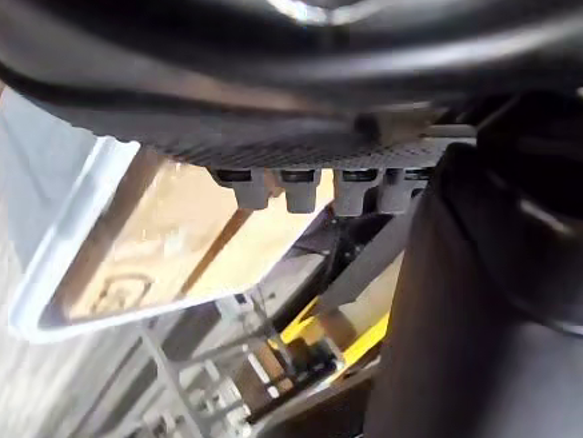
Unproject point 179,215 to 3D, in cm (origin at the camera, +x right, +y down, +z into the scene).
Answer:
(-14.5, -0.4, 53.6)

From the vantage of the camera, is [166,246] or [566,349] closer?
[566,349]

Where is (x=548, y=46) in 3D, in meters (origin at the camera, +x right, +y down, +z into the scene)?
(0.028, -0.019, 0.042)

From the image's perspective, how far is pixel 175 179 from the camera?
466 mm

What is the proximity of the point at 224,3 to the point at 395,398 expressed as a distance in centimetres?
6.3

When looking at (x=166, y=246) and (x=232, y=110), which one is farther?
(x=166, y=246)

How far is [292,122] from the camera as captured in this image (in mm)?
58

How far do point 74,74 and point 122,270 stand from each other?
0.569 meters

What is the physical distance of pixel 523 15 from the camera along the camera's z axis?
0.040m

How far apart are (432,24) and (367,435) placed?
7.8cm

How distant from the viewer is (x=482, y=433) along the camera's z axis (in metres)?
0.048

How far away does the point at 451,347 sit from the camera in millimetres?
52

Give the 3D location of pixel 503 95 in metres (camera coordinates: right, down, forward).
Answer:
(0.027, -0.015, 0.049)

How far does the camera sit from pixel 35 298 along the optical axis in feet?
1.710

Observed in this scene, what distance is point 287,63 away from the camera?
47 millimetres

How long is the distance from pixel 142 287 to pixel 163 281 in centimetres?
3.1

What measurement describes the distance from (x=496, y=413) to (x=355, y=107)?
43 mm

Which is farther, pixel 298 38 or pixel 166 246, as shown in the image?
pixel 166 246

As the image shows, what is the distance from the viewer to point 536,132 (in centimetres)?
5.2

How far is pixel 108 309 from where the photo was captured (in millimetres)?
613
